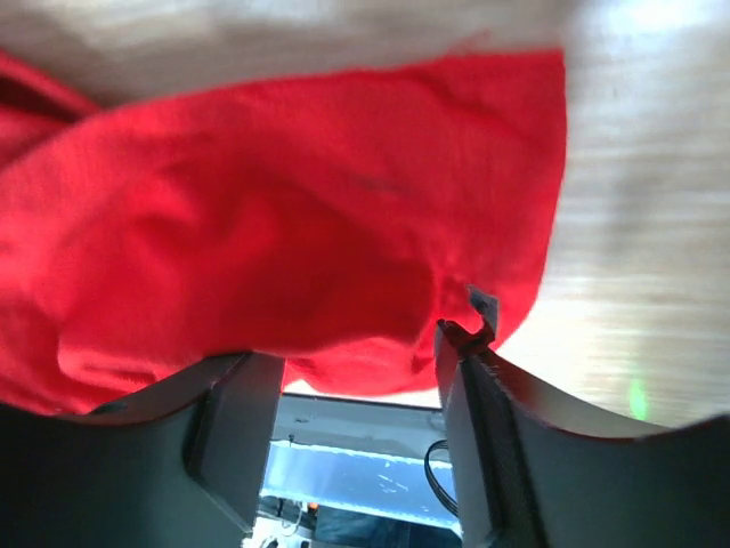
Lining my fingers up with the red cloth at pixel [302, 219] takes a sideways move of 14mm left.
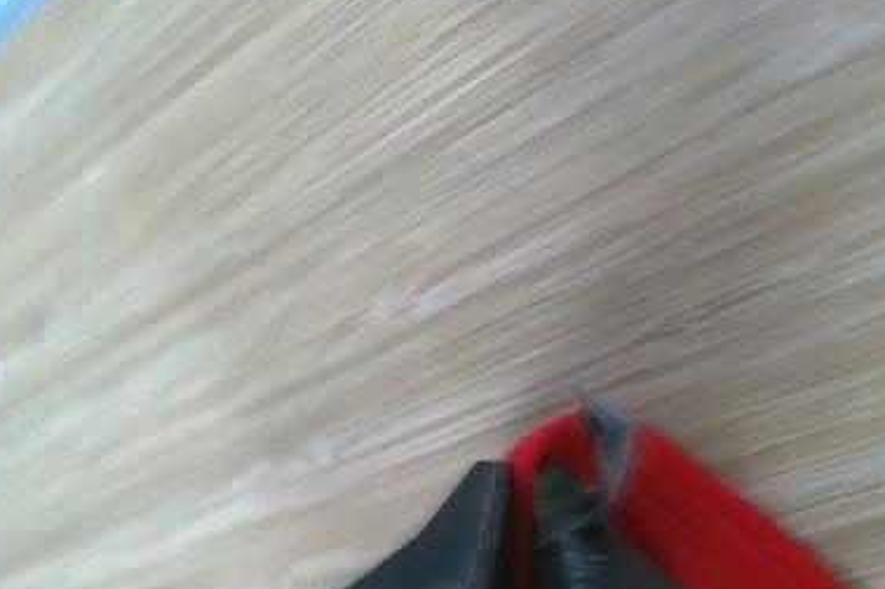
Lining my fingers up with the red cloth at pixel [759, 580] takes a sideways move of 37mm right.
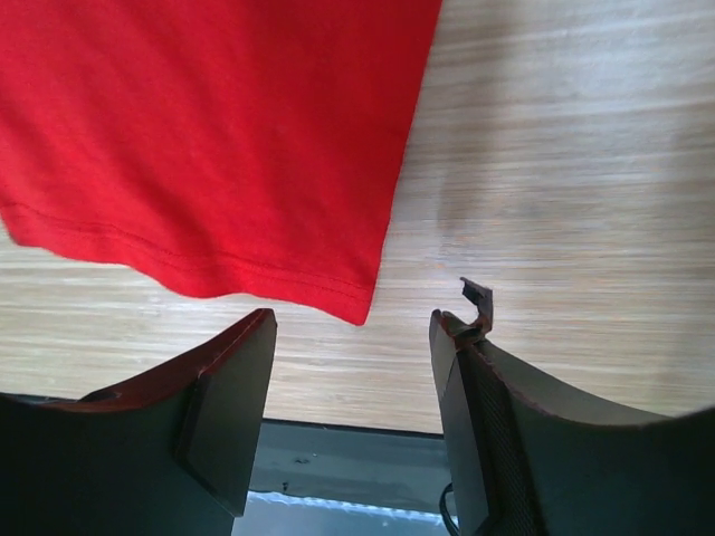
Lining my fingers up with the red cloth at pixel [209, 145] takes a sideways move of 48mm left.
